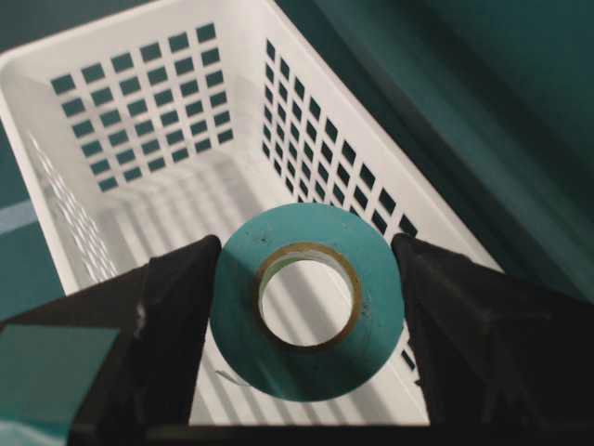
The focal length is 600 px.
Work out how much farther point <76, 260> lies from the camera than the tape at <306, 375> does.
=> around 9.0 cm
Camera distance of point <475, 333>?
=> around 10.1 cm
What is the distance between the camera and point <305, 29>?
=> around 45.9 cm
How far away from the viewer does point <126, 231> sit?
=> around 36.6 cm
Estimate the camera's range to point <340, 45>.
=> around 44.7 cm
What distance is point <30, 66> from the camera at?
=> around 28.3 cm
